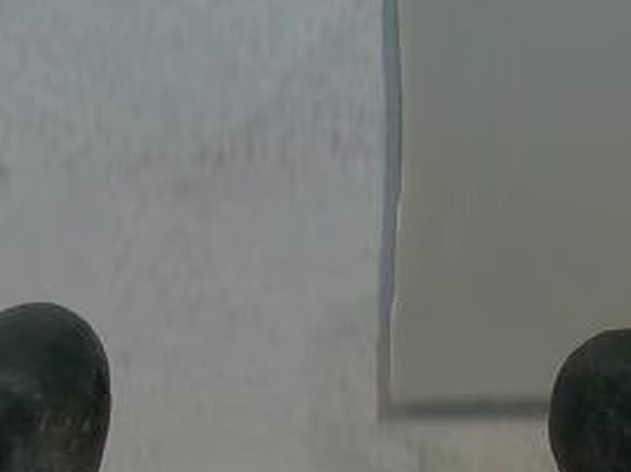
What's the depth of the point at [602, 264] in this frame (cm)?

23.9 cm.

Give the depth of the point at [531, 118] relative to the camera. Give it in cm.

Looks like 22.9 cm.

i need the depth for the point at [24, 115]
Give it in cm.

Roughly 22.7 cm.

What is the distance between the camera and the point at [51, 170] (cm)?

About 23.0 cm from the camera.

I'm wondering how far the point at [434, 383] is from the point at [427, 115]. Give it in cm.

Approximately 7.1 cm.

